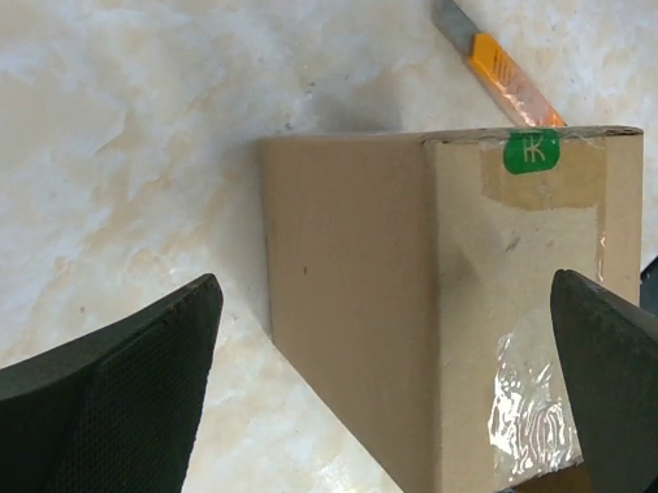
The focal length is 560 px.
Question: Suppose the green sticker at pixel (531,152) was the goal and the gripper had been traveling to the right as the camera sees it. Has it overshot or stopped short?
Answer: Stopped short

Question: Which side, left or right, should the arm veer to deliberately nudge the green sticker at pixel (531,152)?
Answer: Right

